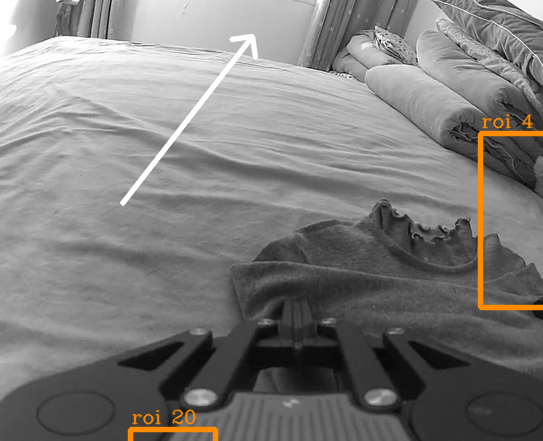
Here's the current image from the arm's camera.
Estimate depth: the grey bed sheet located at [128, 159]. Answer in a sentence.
The grey bed sheet located at [128, 159] sits 0.252 m from the camera.
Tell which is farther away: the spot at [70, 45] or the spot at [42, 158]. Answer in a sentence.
Of the spot at [70, 45] and the spot at [42, 158], the one farther from the camera is the spot at [70, 45].
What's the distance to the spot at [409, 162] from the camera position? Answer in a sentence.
The camera sees the spot at [409, 162] at a depth of 0.435 m.
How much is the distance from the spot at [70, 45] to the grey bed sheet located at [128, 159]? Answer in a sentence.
The distance from the spot at [70, 45] to the grey bed sheet located at [128, 159] is 1.075 m.
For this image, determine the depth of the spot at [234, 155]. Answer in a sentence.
The distance between the lens and the spot at [234, 155] is 0.293 m.
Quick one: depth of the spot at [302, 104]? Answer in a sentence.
In camera coordinates, the spot at [302, 104] has a depth of 0.578 m.
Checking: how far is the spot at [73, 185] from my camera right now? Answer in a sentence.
The depth at the spot at [73, 185] is 0.205 m.
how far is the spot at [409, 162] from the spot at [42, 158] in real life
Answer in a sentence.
The distance separating the spot at [42, 158] and the spot at [409, 162] is roughly 0.475 m.
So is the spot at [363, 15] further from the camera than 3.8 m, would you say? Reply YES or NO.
NO
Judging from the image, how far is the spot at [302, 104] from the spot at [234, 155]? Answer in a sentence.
Taking depth into account, the spot at [302, 104] and the spot at [234, 155] are 0.344 m apart.
